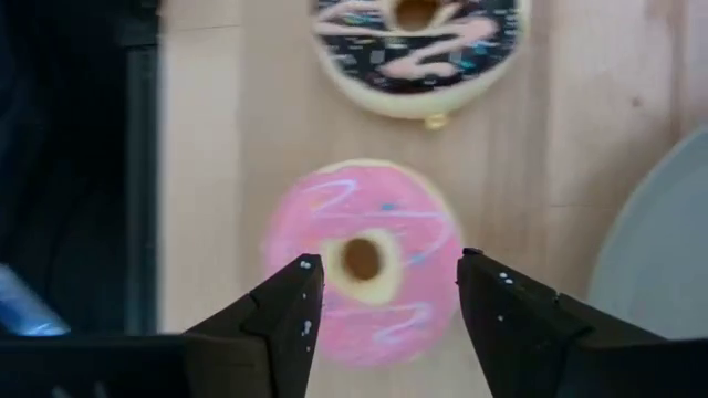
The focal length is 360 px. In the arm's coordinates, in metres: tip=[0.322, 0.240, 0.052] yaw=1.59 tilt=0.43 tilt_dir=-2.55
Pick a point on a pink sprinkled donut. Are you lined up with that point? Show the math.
Pink sprinkled donut: at (364, 263)
Going straight down, the gripper lands at: (400, 250)
Gap right in the image: about -0.014 m
Gap up in the image: about -0.007 m
Image right, in the arm's axes = (cos(yaw), sin(yaw)) = (cos(1.59), sin(1.59)) = (-0.019, 1.000)
Image up, in the arm's axes = (-sin(yaw), cos(yaw)) = (-1.000, -0.019)
Move = gap right * image right + gap up * image up = -0.014 * (-0.019, 1.000) + (-0.007) * (-1.000, -0.019) = (0.007, -0.014) m
Target = tip + move = (0.322, 0.240) + (0.007, -0.014) = (0.329, 0.226) m
Distance to move = sqrt(0.007^2 + (-0.014)^2) = 0.016 m
Lined up (within 0.02 m)? 0.016 < 0.02, so yes
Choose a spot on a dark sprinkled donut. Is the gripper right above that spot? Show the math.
Dark sprinkled donut: at (415, 45)
Going straight down, the gripper lands at: (400, 250)
Gap right in the image: about 0.005 m
Gap up in the image: about 0.074 m
Image right, in the arm's axes = (cos(yaw), sin(yaw)) = (cos(1.59), sin(1.59)) = (-0.019, 1.000)
Image up, in the arm's axes = (-sin(yaw), cos(yaw)) = (-1.000, -0.019)
Move = gap right * image right + gap up * image up = 0.005 * (-0.019, 1.000) + 0.074 * (-1.000, -0.019) = (-0.074, 0.004) m
Target = tip + move = (0.322, 0.240) + (-0.074, 0.004) = (0.248, 0.244) m
Distance to move = sqrt((-0.074)^2 + 0.004^2) = 0.074 m
Lined up (within 0.02 m)? 0.074 >= 0.02, so no
